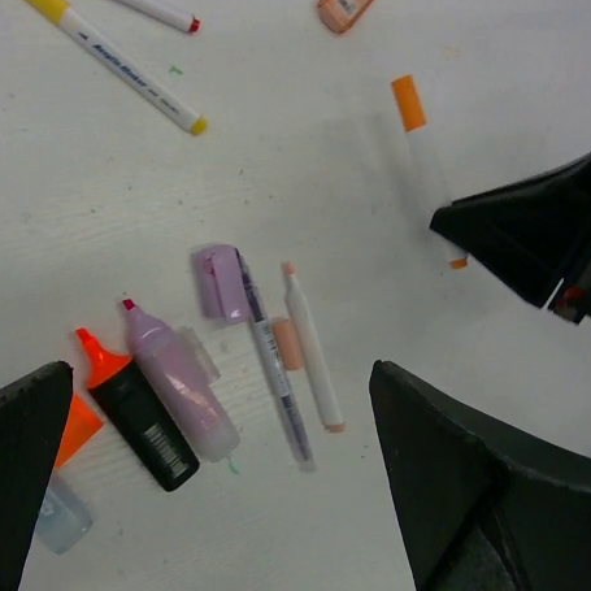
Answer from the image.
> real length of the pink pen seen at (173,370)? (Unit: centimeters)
About 10.3 cm.
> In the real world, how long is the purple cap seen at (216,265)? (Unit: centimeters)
About 4.5 cm.
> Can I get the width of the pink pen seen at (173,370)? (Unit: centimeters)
About 2.7 cm.
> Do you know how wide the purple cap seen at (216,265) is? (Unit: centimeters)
About 2.5 cm.
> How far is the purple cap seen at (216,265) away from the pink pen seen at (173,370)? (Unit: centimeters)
About 6.1 cm.
